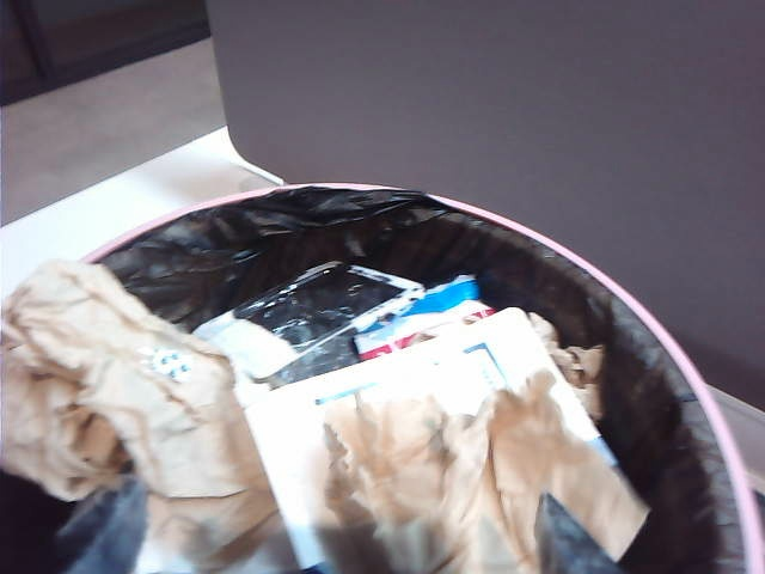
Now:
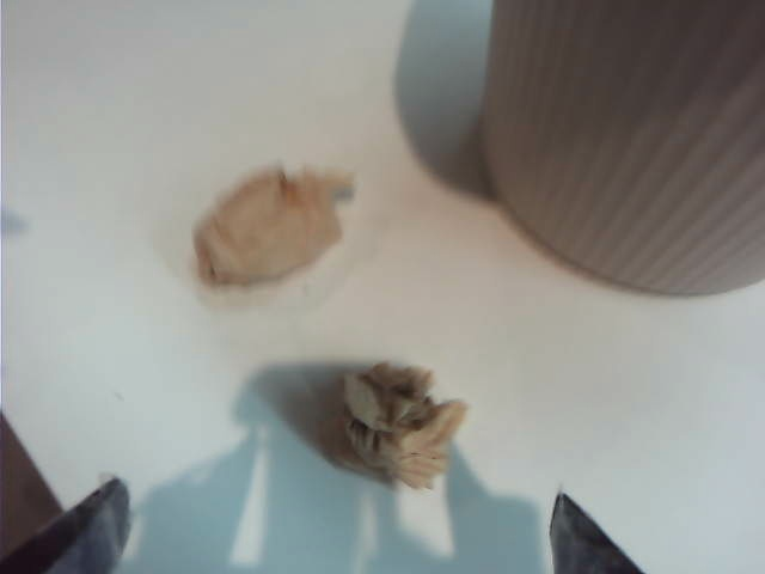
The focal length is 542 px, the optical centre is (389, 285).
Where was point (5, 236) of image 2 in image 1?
out of view
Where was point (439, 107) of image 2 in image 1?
out of view
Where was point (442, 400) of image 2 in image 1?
out of view
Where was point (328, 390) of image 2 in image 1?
out of view
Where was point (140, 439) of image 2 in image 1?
out of view
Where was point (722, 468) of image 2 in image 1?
out of view
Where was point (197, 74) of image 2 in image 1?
out of view
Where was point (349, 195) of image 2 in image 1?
out of view
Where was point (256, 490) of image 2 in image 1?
out of view
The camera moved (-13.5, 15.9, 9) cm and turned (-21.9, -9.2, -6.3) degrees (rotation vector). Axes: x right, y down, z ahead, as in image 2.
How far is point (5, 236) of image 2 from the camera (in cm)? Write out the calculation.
Same point in image 1: out of view, so can't triangulate
Depth ≈ 30.5 cm
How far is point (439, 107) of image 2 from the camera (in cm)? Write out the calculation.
Same point in image 1: out of view, so can't triangulate
Depth ≈ 34.7 cm
